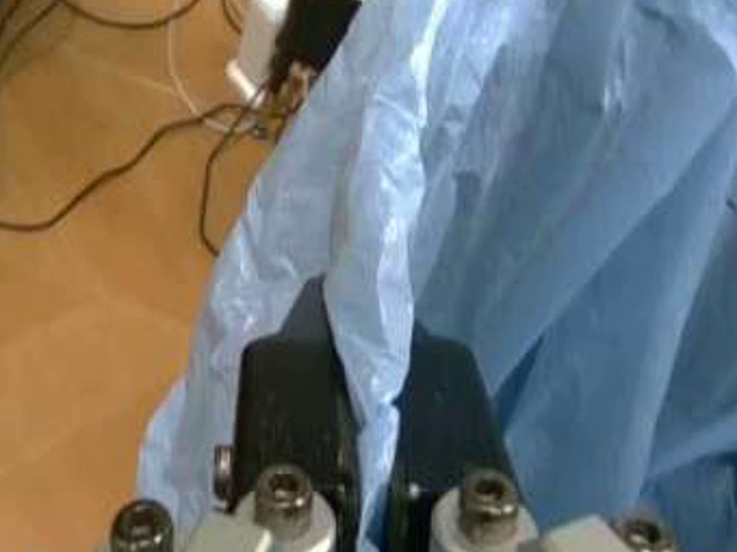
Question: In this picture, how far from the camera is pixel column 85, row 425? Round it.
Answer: Looks like 0.95 m.

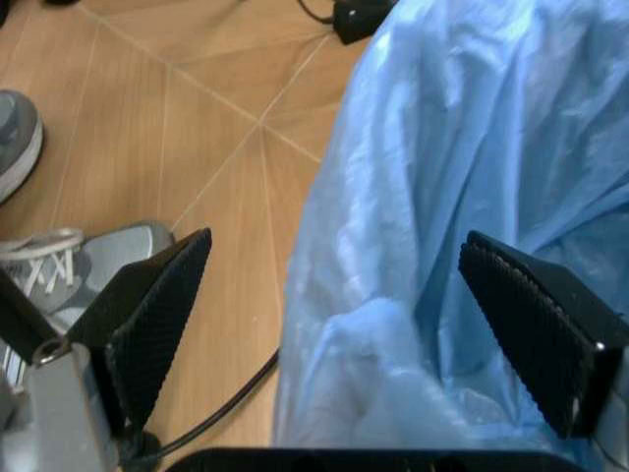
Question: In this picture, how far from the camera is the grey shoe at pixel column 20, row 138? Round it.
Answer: Looks like 0.42 m.

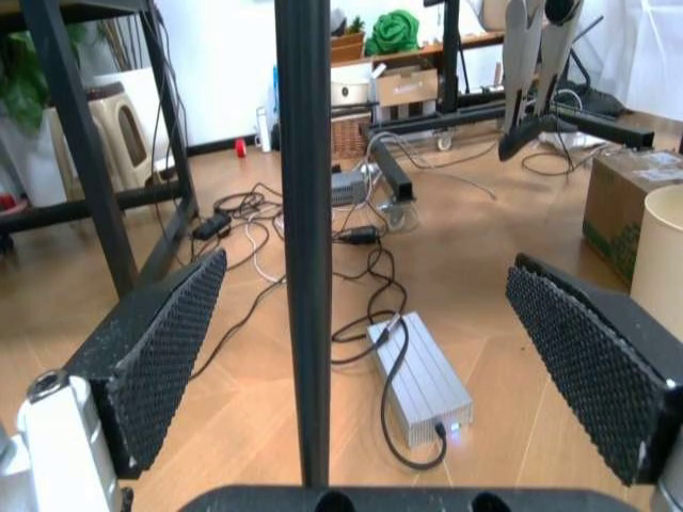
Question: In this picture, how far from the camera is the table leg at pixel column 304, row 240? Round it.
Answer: Looks like 0.32 m.

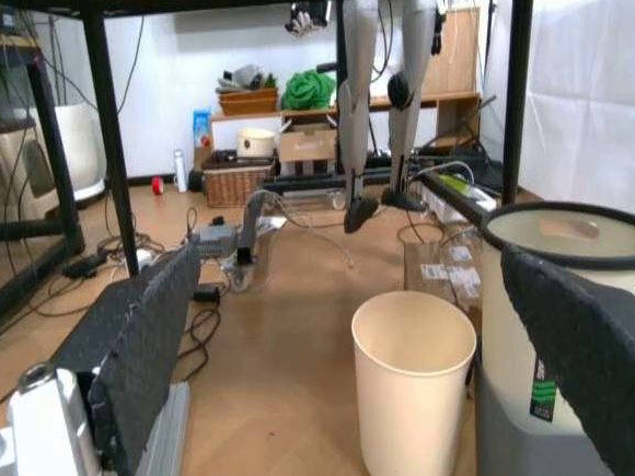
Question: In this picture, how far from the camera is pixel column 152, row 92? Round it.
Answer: Looks like 2.53 m.

